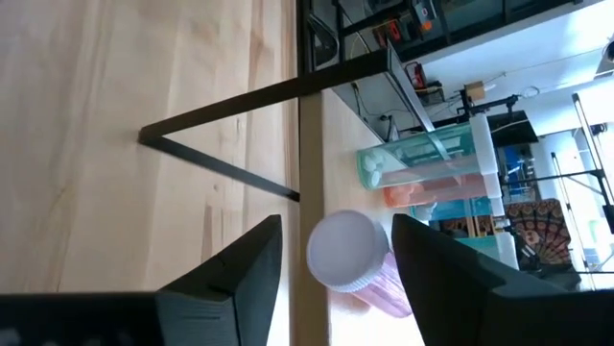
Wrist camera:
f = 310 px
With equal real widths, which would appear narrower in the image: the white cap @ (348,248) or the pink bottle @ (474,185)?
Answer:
The pink bottle.
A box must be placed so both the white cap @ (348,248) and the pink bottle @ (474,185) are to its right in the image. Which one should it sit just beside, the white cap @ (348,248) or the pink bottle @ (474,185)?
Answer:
The white cap.
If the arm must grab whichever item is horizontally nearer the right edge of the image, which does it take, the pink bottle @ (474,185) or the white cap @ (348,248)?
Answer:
The pink bottle.
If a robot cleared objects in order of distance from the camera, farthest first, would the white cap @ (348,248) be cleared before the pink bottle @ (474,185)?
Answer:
No.
